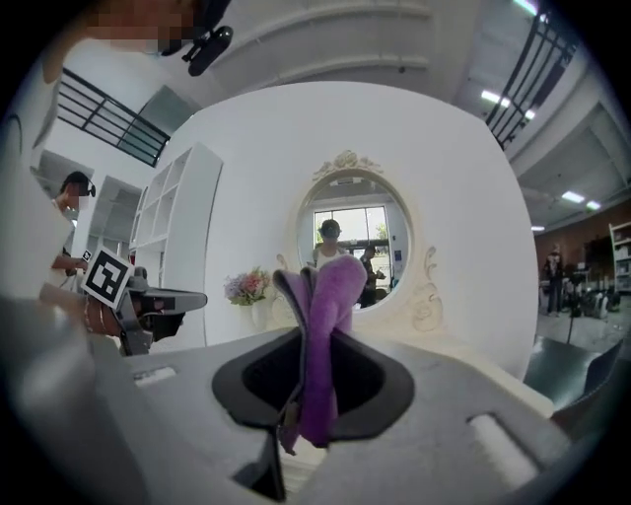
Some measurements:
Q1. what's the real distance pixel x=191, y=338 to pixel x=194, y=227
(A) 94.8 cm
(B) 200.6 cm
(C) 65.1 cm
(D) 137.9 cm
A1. C

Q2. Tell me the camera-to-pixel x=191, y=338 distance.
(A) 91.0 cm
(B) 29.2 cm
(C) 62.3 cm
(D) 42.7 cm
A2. C

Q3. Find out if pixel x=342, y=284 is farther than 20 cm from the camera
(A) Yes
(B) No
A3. B

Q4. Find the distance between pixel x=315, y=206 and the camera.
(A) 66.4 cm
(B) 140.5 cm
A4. A

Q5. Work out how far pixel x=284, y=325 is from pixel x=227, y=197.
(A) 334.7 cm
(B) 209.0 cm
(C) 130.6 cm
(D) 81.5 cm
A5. D

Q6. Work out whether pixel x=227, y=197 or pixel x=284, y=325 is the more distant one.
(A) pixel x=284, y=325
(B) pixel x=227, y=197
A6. B

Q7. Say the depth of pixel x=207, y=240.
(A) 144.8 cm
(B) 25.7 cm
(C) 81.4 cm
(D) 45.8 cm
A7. C

